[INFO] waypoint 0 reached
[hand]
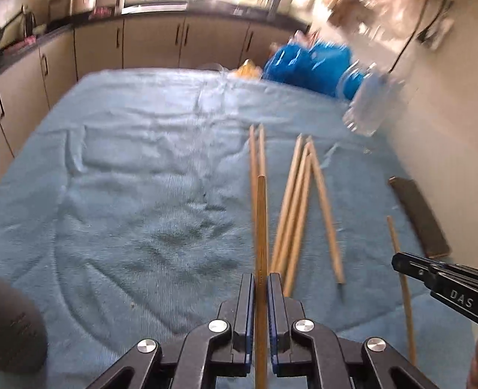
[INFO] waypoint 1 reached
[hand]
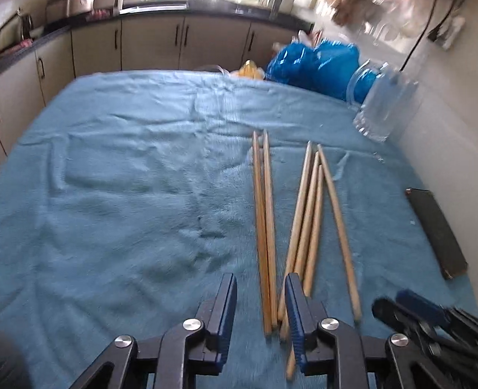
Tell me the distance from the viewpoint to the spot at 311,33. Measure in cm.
103 centimeters
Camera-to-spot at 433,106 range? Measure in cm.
39 centimeters
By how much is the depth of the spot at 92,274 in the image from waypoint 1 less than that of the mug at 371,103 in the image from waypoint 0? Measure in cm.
25 centimeters
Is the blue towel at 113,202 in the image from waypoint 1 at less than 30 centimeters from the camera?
Yes
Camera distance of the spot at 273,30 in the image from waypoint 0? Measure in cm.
110 centimeters
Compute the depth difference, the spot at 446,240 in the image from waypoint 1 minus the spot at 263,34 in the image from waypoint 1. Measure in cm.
-85 centimeters
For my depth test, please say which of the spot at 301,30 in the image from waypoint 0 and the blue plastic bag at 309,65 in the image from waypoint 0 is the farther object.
The spot at 301,30 in the image from waypoint 0
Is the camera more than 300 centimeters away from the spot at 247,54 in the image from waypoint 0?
No
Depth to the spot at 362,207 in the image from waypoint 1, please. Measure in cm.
25 centimeters
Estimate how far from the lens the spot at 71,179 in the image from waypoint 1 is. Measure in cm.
20 centimeters
